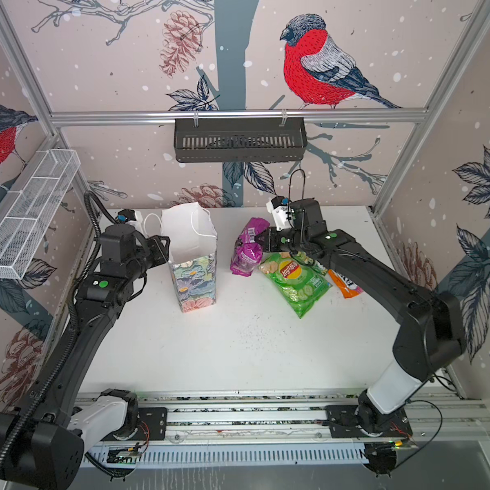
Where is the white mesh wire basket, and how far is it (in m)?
(7, 252), 0.715 m
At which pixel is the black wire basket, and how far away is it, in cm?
(212, 139), 108.0 cm
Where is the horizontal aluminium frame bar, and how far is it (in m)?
(56, 114), 0.946 m
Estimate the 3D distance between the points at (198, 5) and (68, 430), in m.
0.932
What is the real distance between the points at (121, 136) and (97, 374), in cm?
77.6
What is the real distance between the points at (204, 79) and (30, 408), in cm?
88.4
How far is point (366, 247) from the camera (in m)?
1.115
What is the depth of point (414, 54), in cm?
83.1
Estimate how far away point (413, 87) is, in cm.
89.6
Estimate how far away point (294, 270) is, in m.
0.969
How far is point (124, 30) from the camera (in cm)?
79.4
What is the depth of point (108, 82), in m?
0.894
